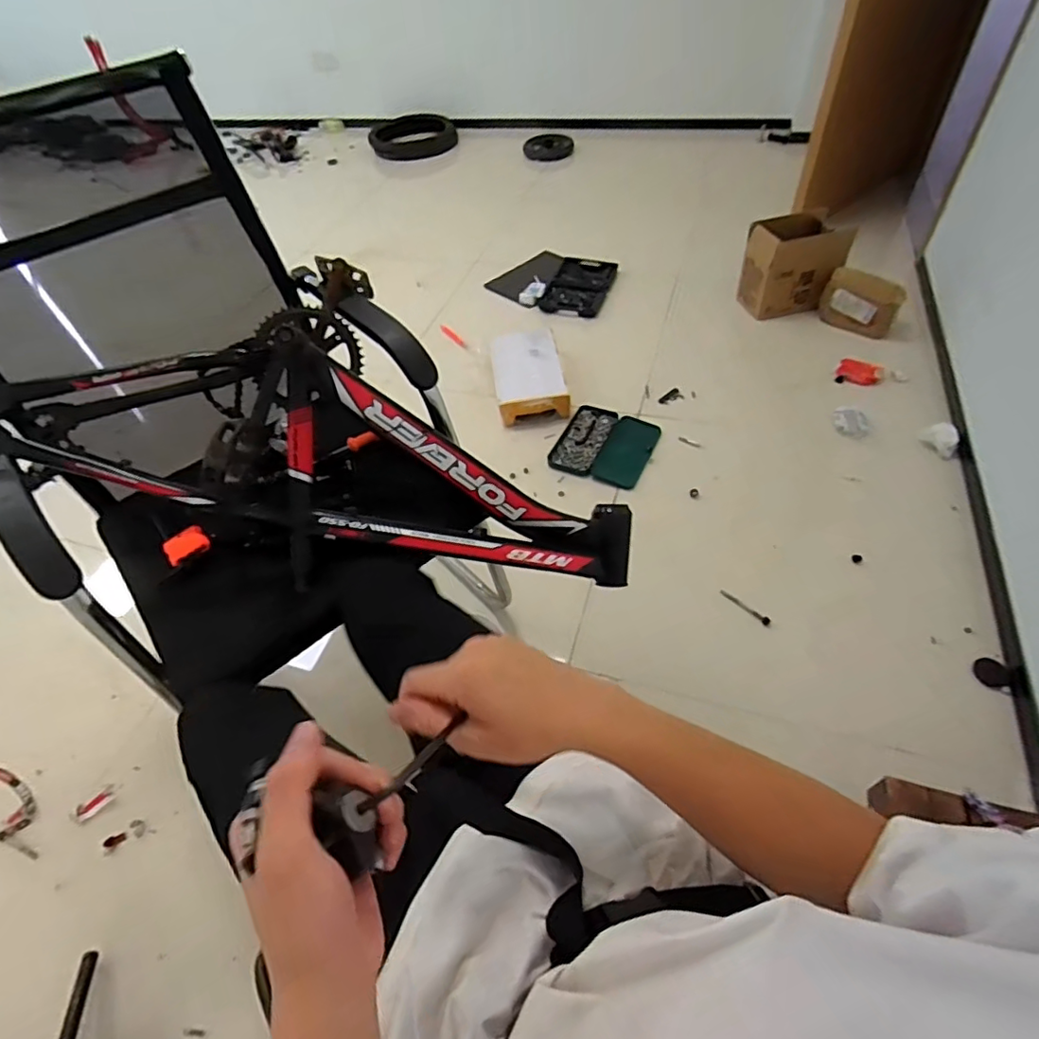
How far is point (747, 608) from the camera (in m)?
1.22
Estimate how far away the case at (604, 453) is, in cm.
156.9
